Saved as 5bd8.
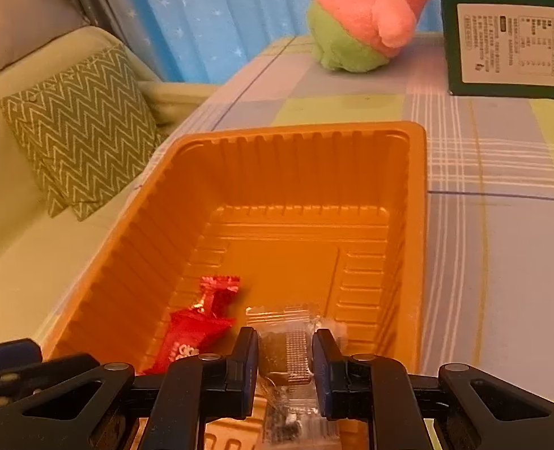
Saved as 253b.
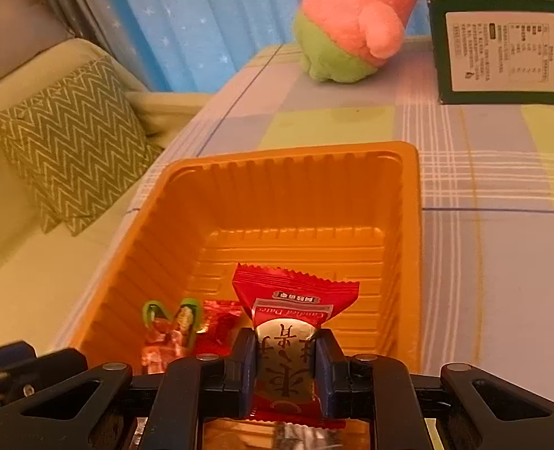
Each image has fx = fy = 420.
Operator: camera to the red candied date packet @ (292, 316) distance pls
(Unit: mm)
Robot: About 142 mm.
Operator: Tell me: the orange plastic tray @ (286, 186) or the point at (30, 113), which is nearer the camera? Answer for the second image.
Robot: The orange plastic tray @ (286, 186).
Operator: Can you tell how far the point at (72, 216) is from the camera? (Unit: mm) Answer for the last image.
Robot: About 1080 mm.
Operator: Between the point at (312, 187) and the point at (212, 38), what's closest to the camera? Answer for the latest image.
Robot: The point at (312, 187).
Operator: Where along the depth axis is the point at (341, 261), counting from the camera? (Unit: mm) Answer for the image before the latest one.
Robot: About 312 mm.
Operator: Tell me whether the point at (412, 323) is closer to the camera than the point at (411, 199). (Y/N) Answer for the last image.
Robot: Y.
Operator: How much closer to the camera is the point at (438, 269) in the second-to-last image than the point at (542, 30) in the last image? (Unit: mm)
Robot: 65 mm.
